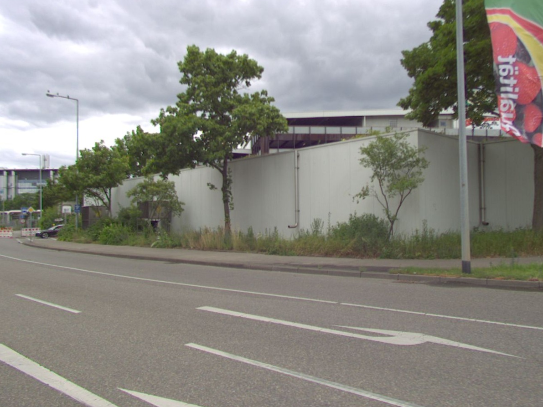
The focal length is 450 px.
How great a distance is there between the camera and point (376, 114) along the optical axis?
2832 inches

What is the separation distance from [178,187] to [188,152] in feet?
29.9

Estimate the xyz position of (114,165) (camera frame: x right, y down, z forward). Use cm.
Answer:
(-1146, -267, 3323)

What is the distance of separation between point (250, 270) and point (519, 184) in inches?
470

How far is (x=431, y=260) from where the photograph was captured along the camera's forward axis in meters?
14.1

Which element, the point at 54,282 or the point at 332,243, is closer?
the point at 54,282

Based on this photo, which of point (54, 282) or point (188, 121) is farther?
point (188, 121)

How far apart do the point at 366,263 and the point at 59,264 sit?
1201 cm

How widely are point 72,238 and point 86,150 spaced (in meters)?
9.12

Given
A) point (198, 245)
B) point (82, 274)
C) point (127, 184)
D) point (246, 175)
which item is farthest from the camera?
point (127, 184)

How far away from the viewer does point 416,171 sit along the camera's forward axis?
648 inches

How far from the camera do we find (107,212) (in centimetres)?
3833

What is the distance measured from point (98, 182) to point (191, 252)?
47.1ft

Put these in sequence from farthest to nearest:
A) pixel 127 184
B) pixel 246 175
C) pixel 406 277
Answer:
pixel 127 184 > pixel 246 175 > pixel 406 277

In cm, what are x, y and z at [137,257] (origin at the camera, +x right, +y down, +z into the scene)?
(-577, 225, 1963)

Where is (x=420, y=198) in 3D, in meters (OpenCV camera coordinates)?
(5.38, -0.16, 16.38)

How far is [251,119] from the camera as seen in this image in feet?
67.7

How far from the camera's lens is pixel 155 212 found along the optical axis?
95.6 feet

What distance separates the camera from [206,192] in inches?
1061

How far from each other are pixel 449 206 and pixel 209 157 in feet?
34.2

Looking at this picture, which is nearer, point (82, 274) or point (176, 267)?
point (82, 274)

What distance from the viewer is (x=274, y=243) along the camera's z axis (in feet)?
60.0

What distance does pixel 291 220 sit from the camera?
21.4 m
